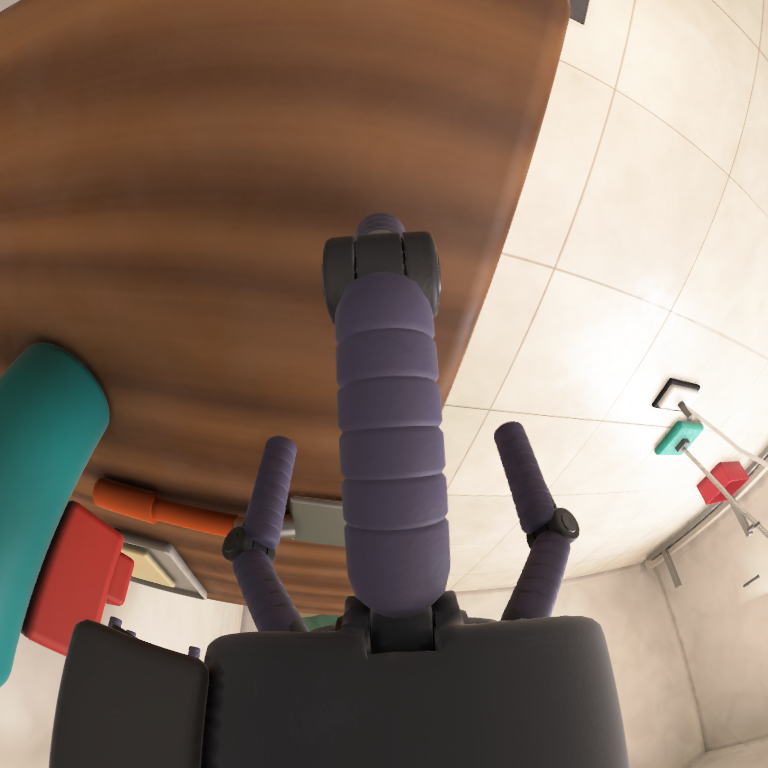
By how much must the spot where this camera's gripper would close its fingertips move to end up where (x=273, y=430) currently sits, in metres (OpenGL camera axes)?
(-0.058, -0.022, -0.039)

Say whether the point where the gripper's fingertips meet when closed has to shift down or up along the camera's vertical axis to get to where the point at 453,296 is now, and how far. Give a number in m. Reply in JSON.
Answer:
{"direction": "up", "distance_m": 0.034}

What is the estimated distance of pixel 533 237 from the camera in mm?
887

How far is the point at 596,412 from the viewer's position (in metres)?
1.36

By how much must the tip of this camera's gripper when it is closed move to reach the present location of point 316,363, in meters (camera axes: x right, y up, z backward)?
(-0.031, 0.010, -0.014)

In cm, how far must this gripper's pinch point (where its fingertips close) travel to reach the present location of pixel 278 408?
6.1

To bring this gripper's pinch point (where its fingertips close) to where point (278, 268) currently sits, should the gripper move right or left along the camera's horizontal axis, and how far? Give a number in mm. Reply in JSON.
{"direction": "left", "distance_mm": 40}

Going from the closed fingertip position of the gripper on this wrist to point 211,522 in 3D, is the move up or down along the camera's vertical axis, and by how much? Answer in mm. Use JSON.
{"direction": "down", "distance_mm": 87}

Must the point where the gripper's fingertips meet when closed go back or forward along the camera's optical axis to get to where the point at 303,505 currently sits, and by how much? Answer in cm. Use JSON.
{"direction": "forward", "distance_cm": 7.4}

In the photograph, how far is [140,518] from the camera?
19.3 cm

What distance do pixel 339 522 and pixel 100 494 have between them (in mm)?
171

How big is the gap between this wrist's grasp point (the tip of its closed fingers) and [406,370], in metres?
0.09

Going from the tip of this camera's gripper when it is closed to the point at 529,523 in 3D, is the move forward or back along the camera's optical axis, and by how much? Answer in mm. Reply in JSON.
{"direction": "back", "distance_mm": 21}

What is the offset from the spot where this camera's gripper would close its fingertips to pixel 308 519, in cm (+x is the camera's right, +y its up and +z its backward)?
(-5.2, -8.6, -8.5)

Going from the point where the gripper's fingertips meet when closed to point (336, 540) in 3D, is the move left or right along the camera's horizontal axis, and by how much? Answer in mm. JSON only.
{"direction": "left", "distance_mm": 36}

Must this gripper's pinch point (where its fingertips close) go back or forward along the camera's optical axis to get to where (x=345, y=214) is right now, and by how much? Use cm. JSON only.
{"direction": "back", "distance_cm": 2.4}

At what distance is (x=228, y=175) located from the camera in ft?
0.32

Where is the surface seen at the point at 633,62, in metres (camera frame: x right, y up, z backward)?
(0.671, 0.865, -0.517)
